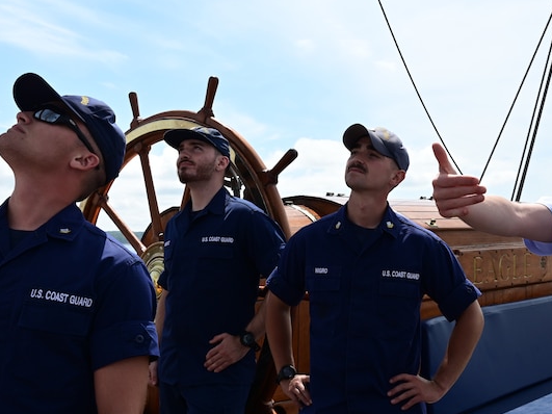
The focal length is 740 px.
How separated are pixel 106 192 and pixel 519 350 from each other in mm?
2366

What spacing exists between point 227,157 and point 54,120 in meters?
1.35

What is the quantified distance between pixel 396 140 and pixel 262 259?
0.65 metres

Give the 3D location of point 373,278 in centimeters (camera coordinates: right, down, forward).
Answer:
(30, 22, 226)

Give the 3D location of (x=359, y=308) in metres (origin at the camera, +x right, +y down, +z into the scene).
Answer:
(0.25, 0.31, 2.25)

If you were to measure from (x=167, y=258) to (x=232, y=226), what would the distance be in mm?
285

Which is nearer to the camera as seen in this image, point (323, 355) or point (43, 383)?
point (43, 383)

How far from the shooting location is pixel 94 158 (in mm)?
1436

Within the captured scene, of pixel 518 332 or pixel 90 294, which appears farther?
pixel 518 332

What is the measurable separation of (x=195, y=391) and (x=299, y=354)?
681 mm

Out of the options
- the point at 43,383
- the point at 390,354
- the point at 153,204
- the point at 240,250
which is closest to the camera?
the point at 43,383

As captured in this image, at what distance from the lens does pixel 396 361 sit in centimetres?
222

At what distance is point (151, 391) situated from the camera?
3.37 metres

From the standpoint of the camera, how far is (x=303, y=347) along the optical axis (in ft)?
10.1

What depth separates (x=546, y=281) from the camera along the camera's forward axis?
186 inches

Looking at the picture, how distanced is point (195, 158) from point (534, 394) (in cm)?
241

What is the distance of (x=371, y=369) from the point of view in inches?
86.0

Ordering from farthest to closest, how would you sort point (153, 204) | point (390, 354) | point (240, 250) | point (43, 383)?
point (153, 204) → point (240, 250) → point (390, 354) → point (43, 383)

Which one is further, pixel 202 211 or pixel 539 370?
pixel 539 370

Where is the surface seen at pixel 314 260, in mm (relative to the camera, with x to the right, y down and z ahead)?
(124, 172, 2358)

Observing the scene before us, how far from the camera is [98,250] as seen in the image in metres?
1.38

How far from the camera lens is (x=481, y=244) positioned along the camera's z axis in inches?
162

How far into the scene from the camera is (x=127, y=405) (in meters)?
1.30
